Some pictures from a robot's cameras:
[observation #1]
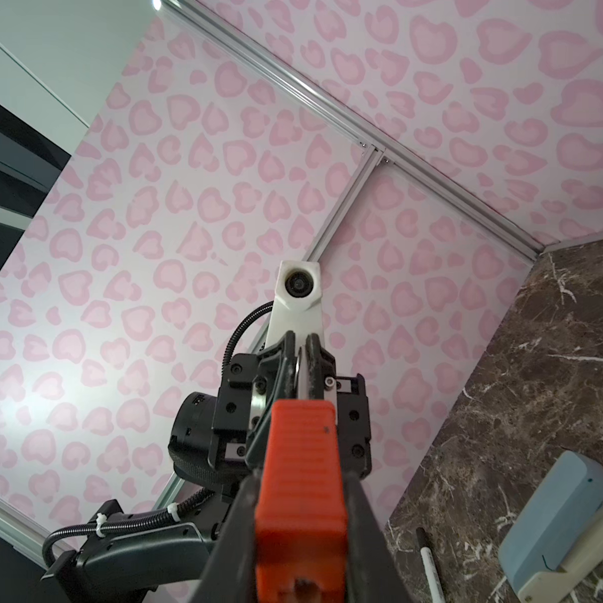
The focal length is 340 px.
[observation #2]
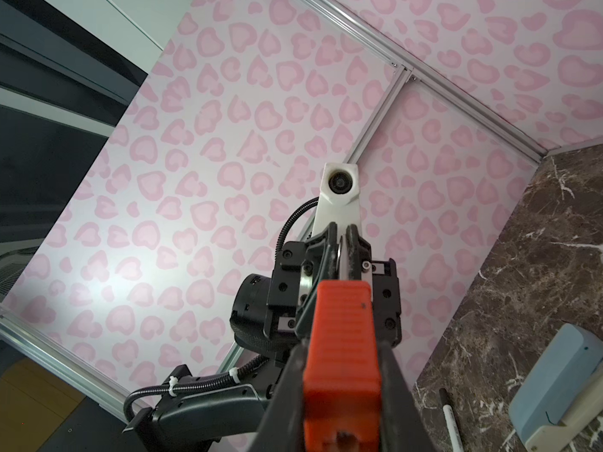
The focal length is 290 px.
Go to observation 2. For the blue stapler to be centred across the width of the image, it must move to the left.
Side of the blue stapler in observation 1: right.
